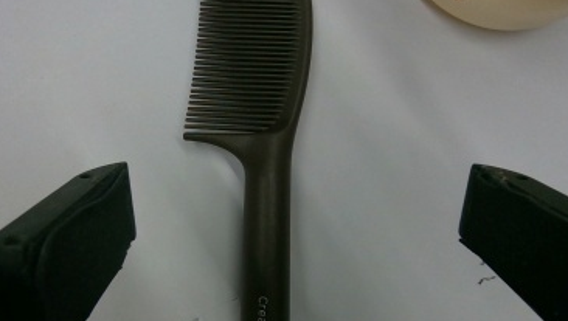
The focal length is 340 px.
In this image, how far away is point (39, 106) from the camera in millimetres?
137

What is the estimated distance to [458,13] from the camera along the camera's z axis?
0.157 meters

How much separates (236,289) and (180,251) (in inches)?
1.10

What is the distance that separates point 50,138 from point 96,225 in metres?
0.092

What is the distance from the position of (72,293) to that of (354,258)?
11.3 cm

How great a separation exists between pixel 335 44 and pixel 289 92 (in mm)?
38

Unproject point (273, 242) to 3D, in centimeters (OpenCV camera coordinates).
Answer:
(-0.4, 3.1, 13.0)

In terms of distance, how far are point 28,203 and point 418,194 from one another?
167 millimetres

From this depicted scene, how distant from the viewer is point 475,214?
0.289 feet

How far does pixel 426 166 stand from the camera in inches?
6.23

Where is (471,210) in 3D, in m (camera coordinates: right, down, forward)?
(0.048, 0.013, 0.090)

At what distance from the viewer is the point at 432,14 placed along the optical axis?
16.9cm

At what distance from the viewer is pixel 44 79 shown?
5.46 inches

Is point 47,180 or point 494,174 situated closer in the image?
point 494,174

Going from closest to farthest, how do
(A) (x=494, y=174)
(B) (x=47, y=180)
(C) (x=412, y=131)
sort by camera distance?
(A) (x=494, y=174), (B) (x=47, y=180), (C) (x=412, y=131)

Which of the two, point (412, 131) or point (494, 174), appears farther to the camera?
point (412, 131)

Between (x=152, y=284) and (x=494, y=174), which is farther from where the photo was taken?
(x=152, y=284)

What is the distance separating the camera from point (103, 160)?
0.453 ft

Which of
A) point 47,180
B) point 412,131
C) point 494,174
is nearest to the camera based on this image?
point 494,174

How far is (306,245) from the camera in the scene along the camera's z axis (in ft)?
0.479

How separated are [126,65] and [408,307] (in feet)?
0.534

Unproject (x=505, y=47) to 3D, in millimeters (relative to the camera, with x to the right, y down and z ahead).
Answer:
(110, -57, 172)

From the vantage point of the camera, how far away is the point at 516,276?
0.256 feet
